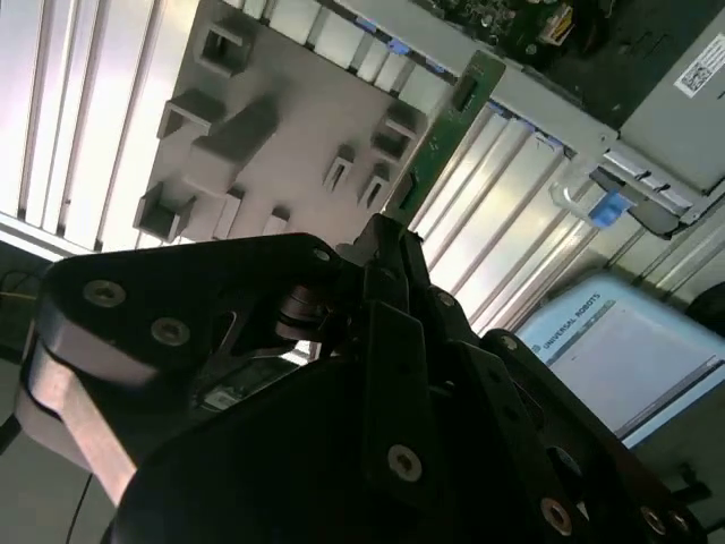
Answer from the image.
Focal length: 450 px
### Next, the distance between the slatted table at (51,113) and pixel (492,341). Measure in inches. Format: JSON
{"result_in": 17.7}

### Which lies at a shorter distance from the camera: the slatted table at (51,113) or pixel (492,341)? Format: JSON
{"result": "pixel (492,341)"}

### How far into the scene is pixel (655,90), counting from the camera in inches? Format: JSON
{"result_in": 8.6}

### Need depth of pixel (494,383) from the camera. Measure in inches. Format: JSON
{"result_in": 3.7}

### In this picture, how far from the camera is pixel (529,472) in inches? Format: JSON
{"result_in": 2.9}

### What distance is pixel (297,460) from the camera at in inches? Format: JSON
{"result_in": 2.6}

